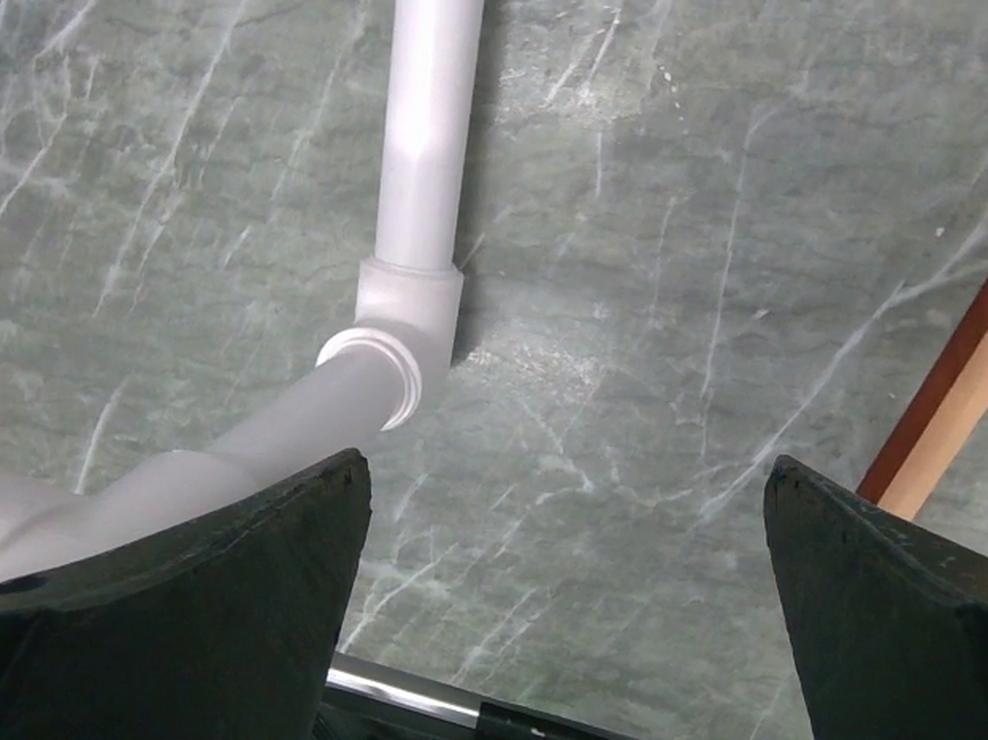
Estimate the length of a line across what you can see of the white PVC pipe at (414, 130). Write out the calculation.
Real size ≈ 2.4 cm
Edges: (385, 128), (466, 136)
Apparent size = sqrt((466 - 385)^2 + (136 - 128)^2) = 81 px
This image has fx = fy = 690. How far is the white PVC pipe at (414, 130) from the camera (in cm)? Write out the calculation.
Depth = focal length * real size / apparent size = 690 * 2.4 / 81 = 20.4 cm
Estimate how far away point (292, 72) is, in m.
0.23
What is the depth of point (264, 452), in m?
0.15
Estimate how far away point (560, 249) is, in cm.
23.9
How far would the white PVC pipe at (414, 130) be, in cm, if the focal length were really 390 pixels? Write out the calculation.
Depth = focal length * real size / apparent size = 390 * 2.4 / 81 = 11.6 cm
